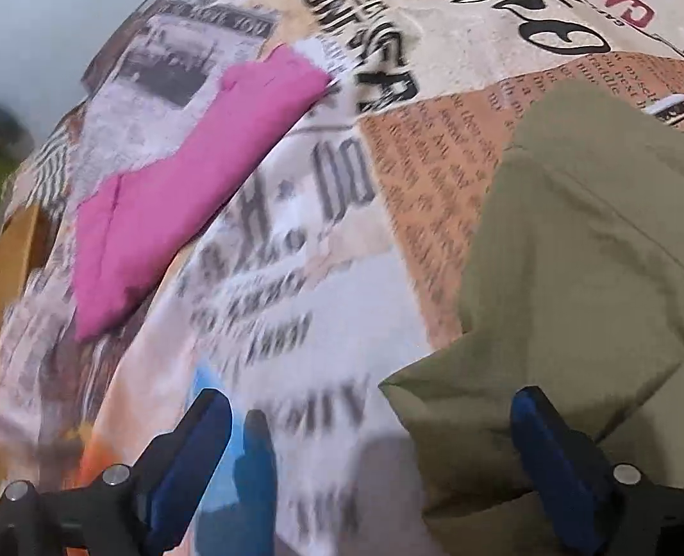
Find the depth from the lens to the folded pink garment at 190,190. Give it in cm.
I'd estimate 23.9 cm.
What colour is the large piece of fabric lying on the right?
Olive green
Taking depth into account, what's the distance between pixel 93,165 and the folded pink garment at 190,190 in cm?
About 24.3 cm.
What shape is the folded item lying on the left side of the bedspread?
It is a long, narrow strip with a bend in it and a wider end.
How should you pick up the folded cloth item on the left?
Pinch it across its narrow middle
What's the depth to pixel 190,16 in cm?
I'd say 39.1 cm.
